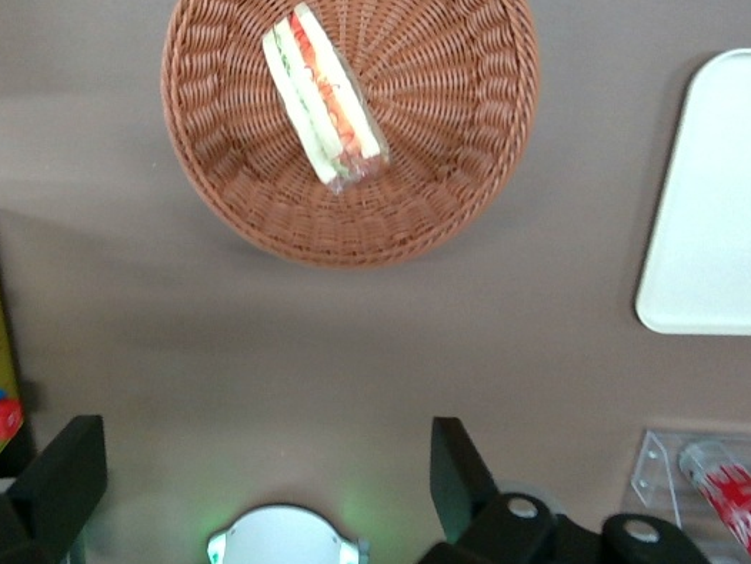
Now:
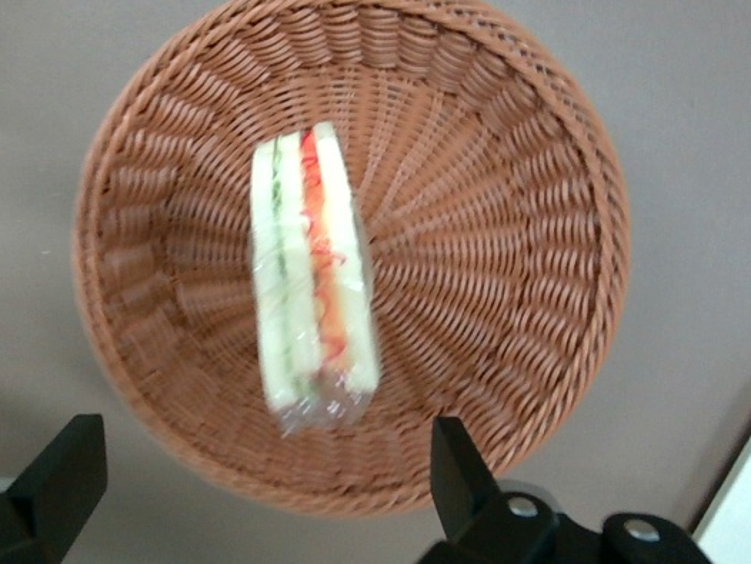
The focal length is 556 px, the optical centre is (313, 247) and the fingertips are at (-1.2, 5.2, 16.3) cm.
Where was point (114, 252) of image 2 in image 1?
[199, 141]
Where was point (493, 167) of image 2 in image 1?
out of view
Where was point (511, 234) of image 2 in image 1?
[455, 33]
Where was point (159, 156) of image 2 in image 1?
[203, 69]
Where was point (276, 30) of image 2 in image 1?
out of view
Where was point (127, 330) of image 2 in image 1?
[226, 188]
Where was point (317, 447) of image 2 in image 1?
[374, 225]
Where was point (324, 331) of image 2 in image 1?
[340, 131]
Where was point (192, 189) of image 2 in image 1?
[231, 84]
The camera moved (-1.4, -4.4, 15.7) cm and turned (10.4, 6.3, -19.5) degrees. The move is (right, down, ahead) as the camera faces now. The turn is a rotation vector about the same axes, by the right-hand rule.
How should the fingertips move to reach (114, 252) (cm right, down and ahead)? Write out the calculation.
Same point in image 1: (199, 141)
Lens distortion: small
Corrected for the turn = (199, 141) rotated by (-10.4, -6.3, 19.5) degrees = (164, 198)
Parallax in y = 198 - 252 = -54 px
Pixels from centre = 198 - 247 = -49 px
Depth = (focal length * move down - pixels from centre * move ahead) / parallax = (556 * (-4.4) - (-49) * 15.7) / (-54) = (-2446.4 - (-769.3)) / (-54) = -1677.1 / (-54) = 31.1 cm
Right of the camera = (x - centre x) * depth / focal length = (114 - 313) * 31.1 / 556 = -11.1 cm
Down from the camera = (y - centre y) * depth / focal length = (252 - 247) * 31.1 / 556 = 0.3 cm
From the fingertips = (right, down, depth) - fingertips = (-11.1, 0.3, 31.1) - (-1.2, 5.2, 16.3) = (-9.9, -4.9, 14.8) cm
If I closed now, would that point be between the fingertips? no
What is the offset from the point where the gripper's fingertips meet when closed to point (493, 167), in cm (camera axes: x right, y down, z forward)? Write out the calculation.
Same point in image 1: out of view, so can't triangulate
Depth by eye: about 31.9 cm
Right of the camera = (x - centre x) * depth / focal length = (493 - 313) * 31.9 / 556 = 10.3 cm
Down from the camera = (y - centre y) * depth / focal length = (167 - 247) * 31.9 / 556 = -4.6 cm
From the fingertips = (right, down, depth) - fingertips = (10.3, -4.6, 31.9) - (-1.2, 5.2, 16.3) = (11.5, -9.8, 15.6) cm
If I closed now, would that point be between the fingertips? no
